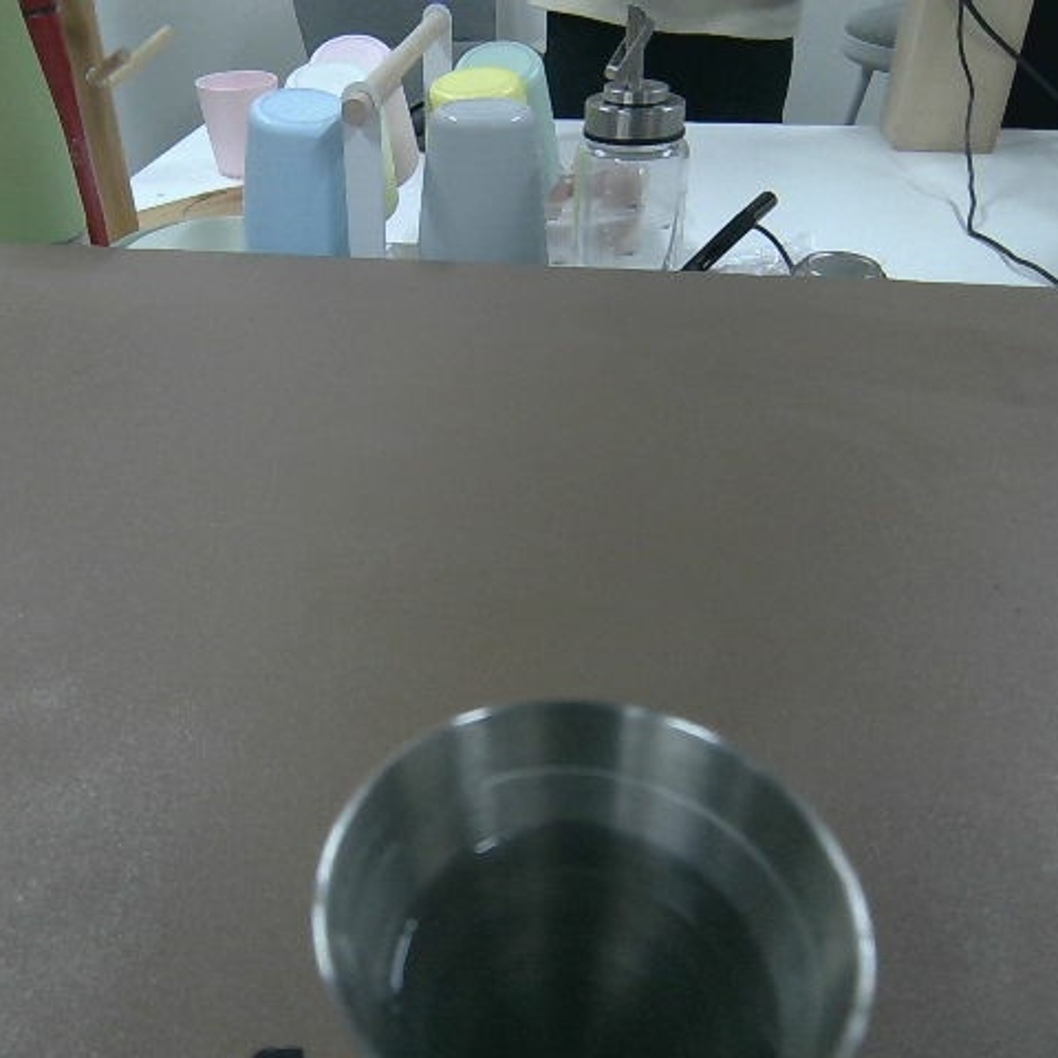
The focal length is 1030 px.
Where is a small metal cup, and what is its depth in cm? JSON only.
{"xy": [558, 880], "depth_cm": 11.0}
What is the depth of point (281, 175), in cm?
54.4
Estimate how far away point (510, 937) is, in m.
0.111
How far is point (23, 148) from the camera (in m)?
0.569
